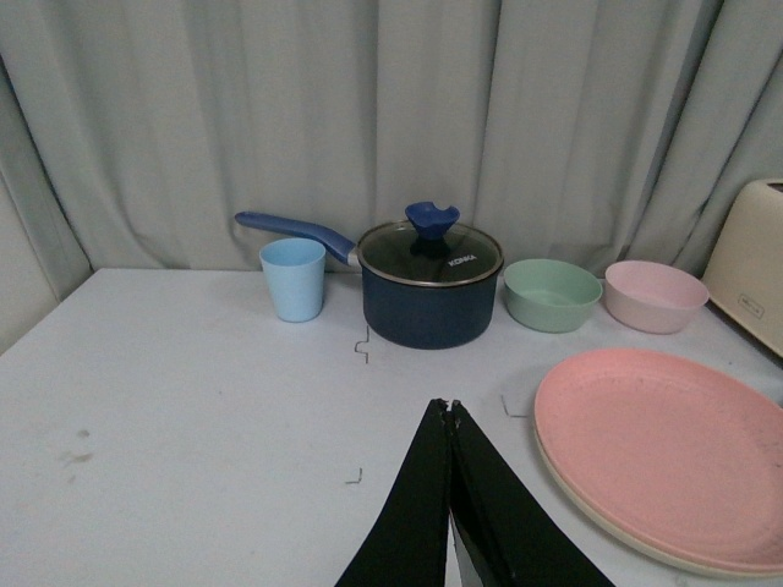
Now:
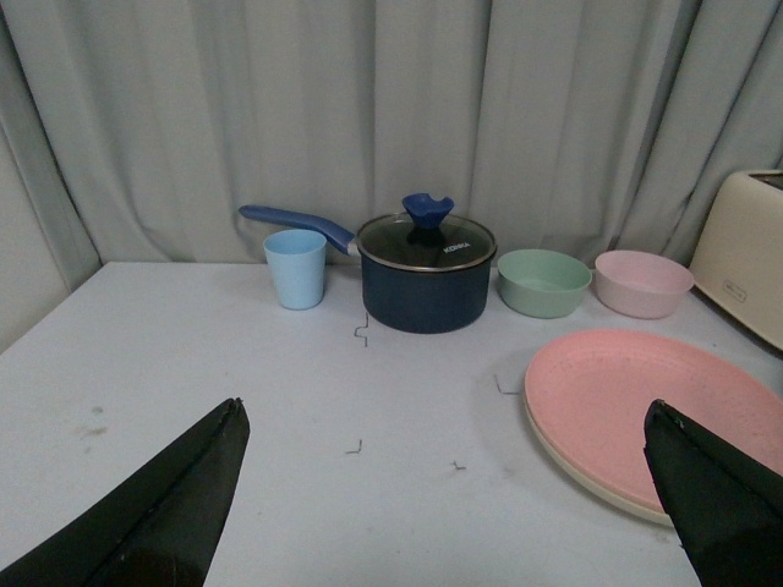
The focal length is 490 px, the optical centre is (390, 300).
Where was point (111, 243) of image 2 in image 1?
[103, 250]
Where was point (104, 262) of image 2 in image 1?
[95, 268]
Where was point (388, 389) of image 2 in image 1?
[390, 411]
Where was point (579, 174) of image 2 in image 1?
[589, 181]
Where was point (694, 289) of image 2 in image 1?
[709, 303]
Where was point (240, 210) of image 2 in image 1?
[236, 217]
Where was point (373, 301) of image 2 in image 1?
[374, 315]
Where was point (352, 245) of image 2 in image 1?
[353, 255]
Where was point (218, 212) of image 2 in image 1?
[213, 218]
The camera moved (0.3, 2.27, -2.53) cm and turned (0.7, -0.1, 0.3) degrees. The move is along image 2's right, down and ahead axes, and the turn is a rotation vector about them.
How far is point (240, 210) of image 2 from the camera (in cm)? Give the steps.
Match in image 1: (236, 217)
Lens distortion: small
Without the rotation = (236, 217) rotated by (-0.7, 0.1, -0.3) degrees = (237, 224)
Shift in y = 224 − 210 = 14 px
Pixels from centre = 224 − 300 = -76 px
Depth = (focal length × move down − pixels from centre × move ahead) ÷ shift = (490 × 2.27 − (-76) × (-2.53)) ÷ 14 = (1112.3 − 192.28) ÷ 14 = 920.02 ÷ 14 = 65.7 cm
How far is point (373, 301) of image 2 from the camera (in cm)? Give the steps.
Match in image 1: (374, 315)
Lens distortion: small
Without the rotation = (374, 315) rotated by (-0.7, 0.1, -0.3) degrees = (375, 321)
Shift in y = 321 − 301 = 20 px
Pixels from centre = 321 − 300 = 21 px
Depth = (focal length × move down − pixels from centre × move ahead) ÷ shift = (490 × 2.27 − 21 × (-2.53)) ÷ 20 = (1112.3 − (-53.13)) ÷ 20 = 1165.43 ÷ 20 = 58.3 cm
